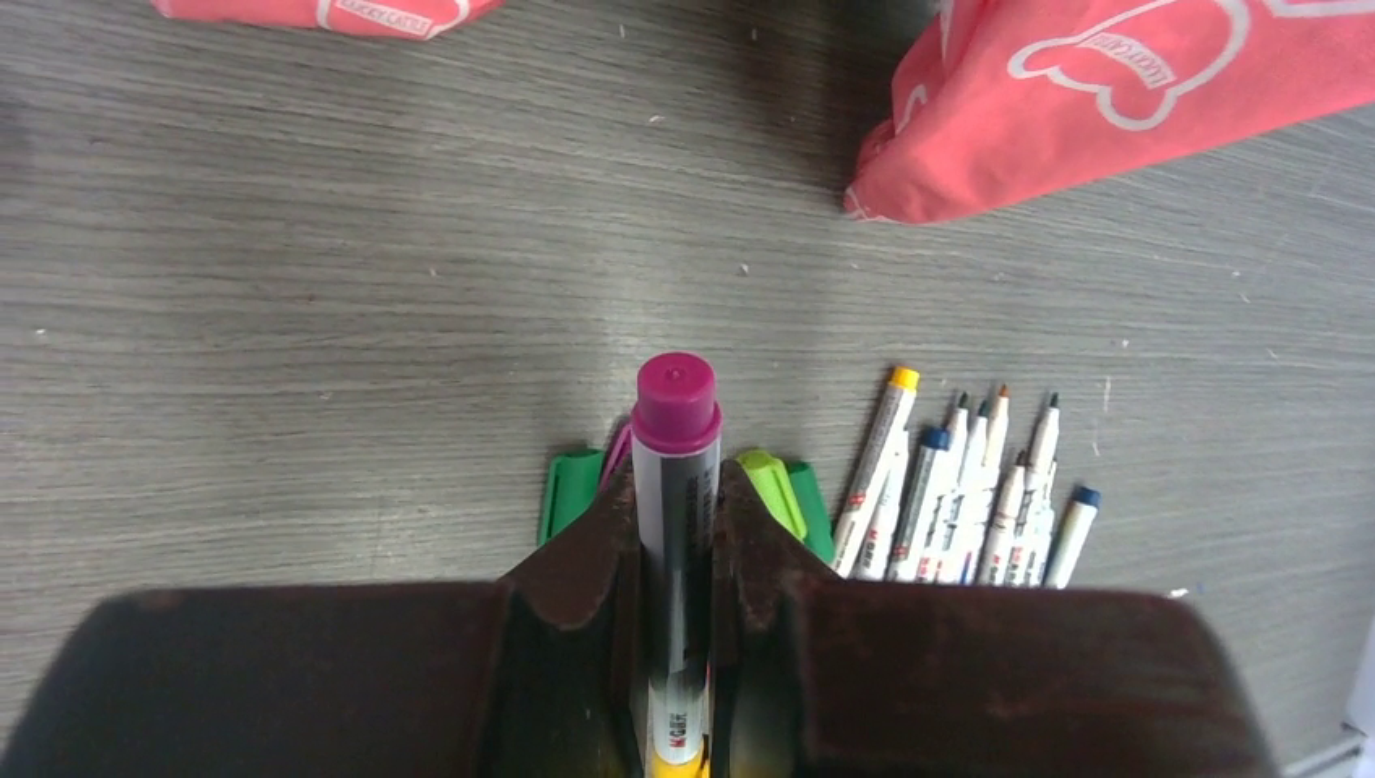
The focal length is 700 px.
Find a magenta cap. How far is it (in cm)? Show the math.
Pixel: (675, 417)
Endpoints: (676, 352), (676, 453)
Apparent size = 453 - 352 = 101 px
True size ~ 1.4 cm
Depth = focal length * true size / apparent size = 700 * 1.4 / 101 = 9.7 cm
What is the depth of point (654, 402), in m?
0.092
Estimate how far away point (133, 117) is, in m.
0.153
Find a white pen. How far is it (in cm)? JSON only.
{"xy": [1075, 525], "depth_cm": 32.1}
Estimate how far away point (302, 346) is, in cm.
17.6
